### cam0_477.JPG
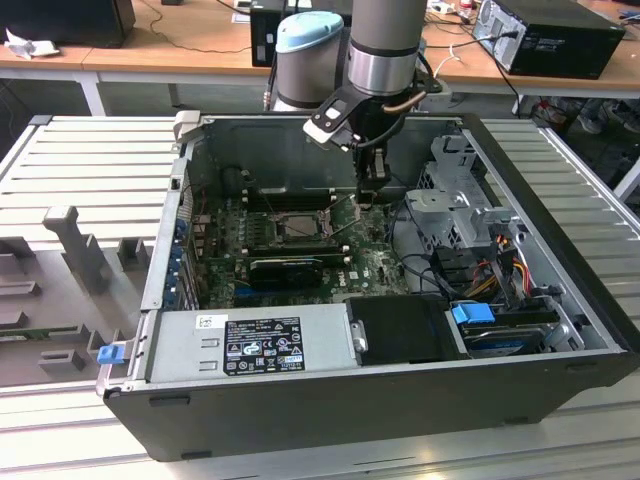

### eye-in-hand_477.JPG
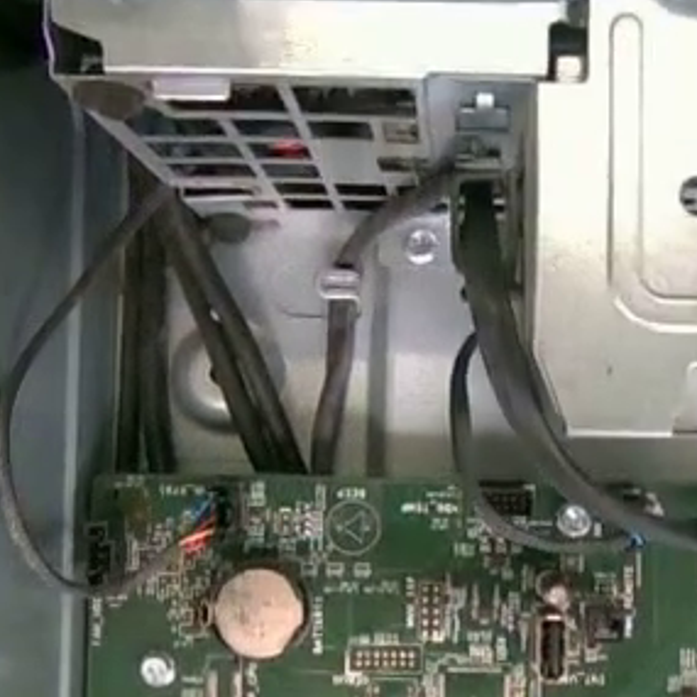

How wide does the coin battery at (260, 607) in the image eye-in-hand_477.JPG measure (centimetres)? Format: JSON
{"estimate_cm": 2.0}
